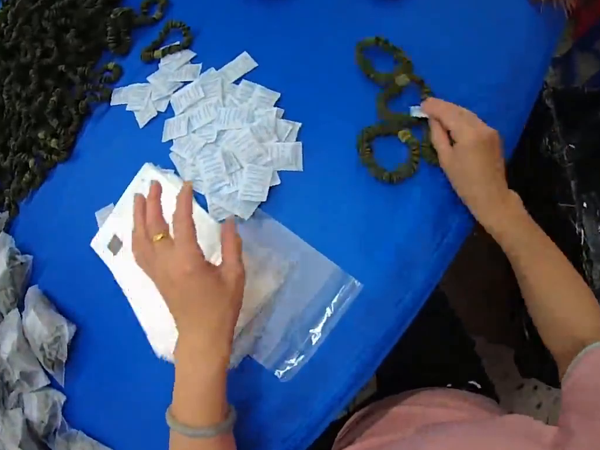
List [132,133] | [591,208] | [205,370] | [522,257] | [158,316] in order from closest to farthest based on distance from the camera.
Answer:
[205,370] < [522,257] < [158,316] < [132,133] < [591,208]

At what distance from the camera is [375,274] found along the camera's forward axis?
1.232 feet

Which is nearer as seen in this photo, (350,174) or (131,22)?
(350,174)

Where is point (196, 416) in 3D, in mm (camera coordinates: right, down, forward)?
(-93, 176, 285)

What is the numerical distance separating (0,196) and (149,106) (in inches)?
13.75

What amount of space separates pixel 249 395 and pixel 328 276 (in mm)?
167

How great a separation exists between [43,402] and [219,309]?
15.00 inches

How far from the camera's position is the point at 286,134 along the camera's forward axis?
1.350ft

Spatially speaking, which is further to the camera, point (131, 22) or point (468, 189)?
point (131, 22)

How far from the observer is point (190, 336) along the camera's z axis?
0.285m

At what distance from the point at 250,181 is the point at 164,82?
0.213m

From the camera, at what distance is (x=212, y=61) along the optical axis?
46.7cm

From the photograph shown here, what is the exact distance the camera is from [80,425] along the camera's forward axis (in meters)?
0.392

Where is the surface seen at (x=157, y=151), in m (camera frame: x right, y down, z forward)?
(-0.192, -0.100, 0.451)

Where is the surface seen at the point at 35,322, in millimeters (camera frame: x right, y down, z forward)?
(-371, 137, 391)

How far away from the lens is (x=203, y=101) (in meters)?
0.435

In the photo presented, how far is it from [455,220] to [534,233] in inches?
3.69

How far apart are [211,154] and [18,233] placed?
389 millimetres

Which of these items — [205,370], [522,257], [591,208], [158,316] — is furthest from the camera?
[591,208]

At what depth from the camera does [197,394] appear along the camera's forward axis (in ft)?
0.934

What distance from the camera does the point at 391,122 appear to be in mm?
397

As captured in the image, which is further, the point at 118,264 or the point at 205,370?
the point at 118,264

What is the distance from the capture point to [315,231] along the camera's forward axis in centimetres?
39.4
